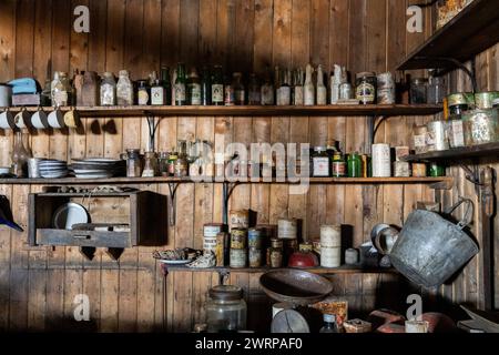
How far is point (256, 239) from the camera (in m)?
2.033
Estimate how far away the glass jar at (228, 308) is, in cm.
156.8
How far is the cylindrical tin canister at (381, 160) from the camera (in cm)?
207.2
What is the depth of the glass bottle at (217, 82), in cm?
208.0
